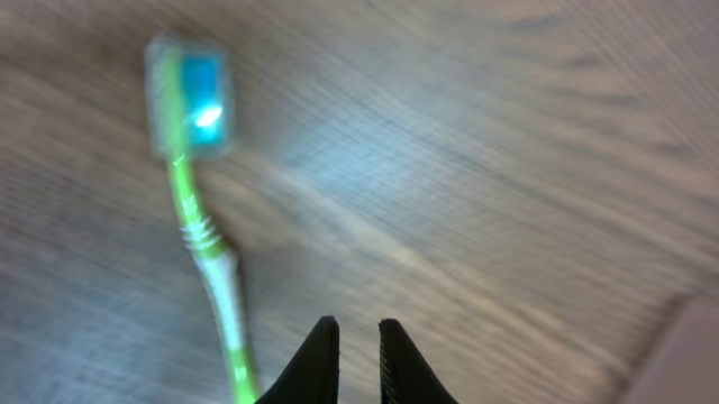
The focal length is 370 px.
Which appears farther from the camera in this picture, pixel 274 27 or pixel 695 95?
pixel 695 95

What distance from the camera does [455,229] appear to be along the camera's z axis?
6.55 inches

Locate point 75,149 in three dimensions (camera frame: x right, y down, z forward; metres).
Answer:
(-0.095, -0.018, 0.120)

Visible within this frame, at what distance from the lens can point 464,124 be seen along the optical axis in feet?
0.520

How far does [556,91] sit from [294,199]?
13.0 cm

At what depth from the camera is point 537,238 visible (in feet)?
0.593

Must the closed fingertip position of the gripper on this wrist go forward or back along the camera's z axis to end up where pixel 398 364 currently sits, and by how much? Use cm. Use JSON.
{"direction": "back", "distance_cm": 2.7}

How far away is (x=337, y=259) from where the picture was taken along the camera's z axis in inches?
6.02

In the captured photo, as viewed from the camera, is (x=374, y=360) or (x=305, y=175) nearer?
(x=305, y=175)

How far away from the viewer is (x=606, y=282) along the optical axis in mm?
199

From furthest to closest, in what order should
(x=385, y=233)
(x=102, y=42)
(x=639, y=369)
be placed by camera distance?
(x=639, y=369) > (x=385, y=233) > (x=102, y=42)

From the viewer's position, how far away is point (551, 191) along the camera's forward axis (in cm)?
17.8

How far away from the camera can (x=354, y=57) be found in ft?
0.461

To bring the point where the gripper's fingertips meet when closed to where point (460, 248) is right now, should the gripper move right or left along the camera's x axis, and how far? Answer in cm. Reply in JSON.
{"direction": "right", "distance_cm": 4.7}

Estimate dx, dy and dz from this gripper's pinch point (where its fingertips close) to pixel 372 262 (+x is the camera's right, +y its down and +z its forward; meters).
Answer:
(0.006, -0.008, 0.062)

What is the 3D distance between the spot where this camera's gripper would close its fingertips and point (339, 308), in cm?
6.3

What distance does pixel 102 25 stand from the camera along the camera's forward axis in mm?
116

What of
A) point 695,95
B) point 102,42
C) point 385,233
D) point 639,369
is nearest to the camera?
point 102,42

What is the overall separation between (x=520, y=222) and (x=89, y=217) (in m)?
0.179

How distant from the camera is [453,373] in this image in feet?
0.591

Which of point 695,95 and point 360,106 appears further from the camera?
point 695,95

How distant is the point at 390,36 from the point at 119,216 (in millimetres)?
120

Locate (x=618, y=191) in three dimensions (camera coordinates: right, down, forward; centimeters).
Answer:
(13.6, -0.6, 19.0)

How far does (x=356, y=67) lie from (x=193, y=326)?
0.119 meters

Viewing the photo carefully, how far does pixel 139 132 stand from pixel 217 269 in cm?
5.6

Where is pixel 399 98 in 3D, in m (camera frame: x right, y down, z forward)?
(0.016, -0.043, 0.148)

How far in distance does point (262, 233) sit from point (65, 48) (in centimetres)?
8.7
